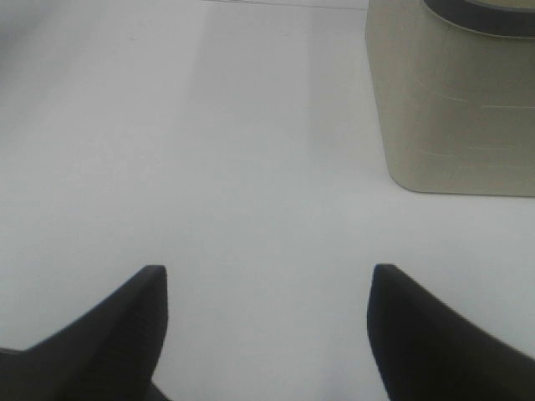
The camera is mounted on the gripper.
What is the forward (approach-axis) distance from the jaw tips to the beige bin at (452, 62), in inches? 9in.
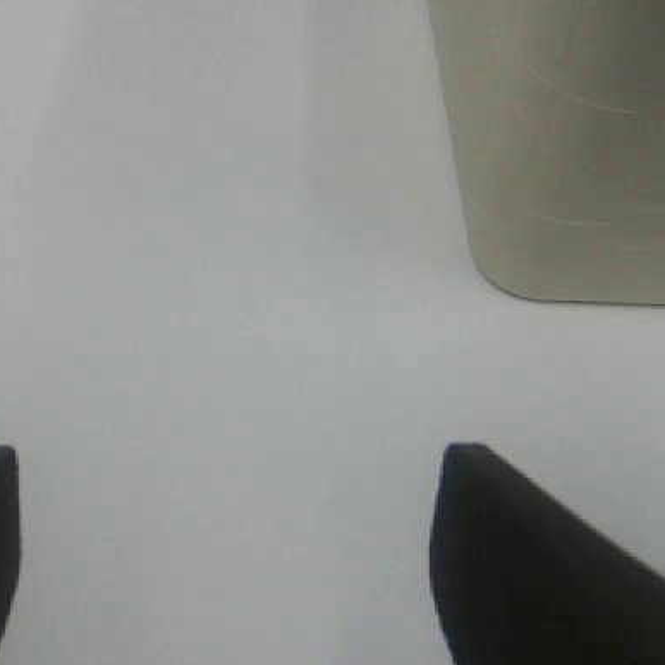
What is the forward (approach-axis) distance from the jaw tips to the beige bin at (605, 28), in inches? 9in.
